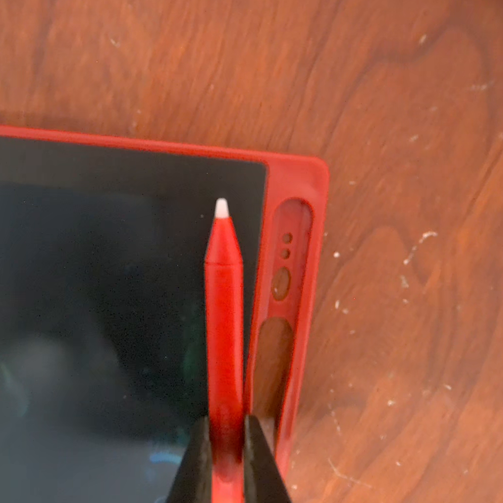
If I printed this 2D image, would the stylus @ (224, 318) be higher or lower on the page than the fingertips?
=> higher
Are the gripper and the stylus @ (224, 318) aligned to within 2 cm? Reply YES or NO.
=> NO
